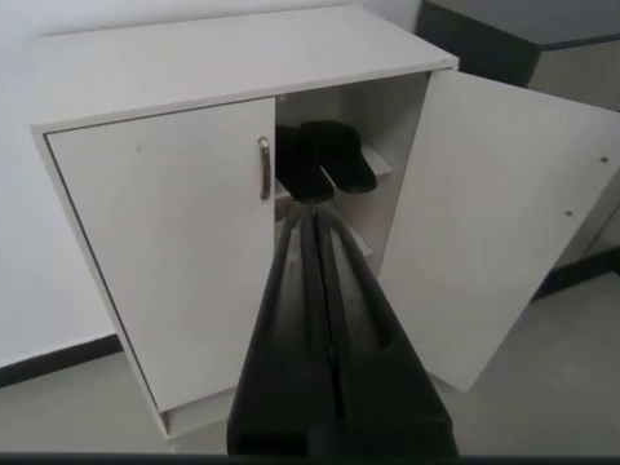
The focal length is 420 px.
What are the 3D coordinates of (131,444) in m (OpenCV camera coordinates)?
(-0.428, 0.508, 0.973)

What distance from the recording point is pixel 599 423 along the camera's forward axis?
1.15 m

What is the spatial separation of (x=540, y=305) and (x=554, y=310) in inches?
1.91

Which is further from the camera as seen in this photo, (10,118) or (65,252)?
(65,252)

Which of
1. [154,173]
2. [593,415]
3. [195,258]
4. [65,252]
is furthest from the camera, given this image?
[593,415]

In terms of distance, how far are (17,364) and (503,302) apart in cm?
111.9

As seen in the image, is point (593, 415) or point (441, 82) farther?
point (593, 415)

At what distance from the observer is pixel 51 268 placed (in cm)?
88.0

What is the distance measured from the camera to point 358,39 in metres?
0.65

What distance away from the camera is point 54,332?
3.278 ft

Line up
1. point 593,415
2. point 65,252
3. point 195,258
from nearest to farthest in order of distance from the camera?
point 195,258, point 65,252, point 593,415

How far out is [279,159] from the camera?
2.536ft

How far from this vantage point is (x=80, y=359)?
1.08 meters

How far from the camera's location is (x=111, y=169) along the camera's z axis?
469 mm

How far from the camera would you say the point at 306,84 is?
524mm

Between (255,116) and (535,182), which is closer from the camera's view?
(255,116)

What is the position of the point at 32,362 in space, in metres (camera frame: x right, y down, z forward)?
(-0.704, 0.330, 1.018)

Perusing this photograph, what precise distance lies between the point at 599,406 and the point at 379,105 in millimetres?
1035

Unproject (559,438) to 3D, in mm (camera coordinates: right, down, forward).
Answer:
(633, 525, 1114)

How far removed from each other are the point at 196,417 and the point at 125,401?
0.648ft

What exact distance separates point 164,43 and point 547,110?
531mm

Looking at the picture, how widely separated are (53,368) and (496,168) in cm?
112.9

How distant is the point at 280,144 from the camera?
80.0 cm
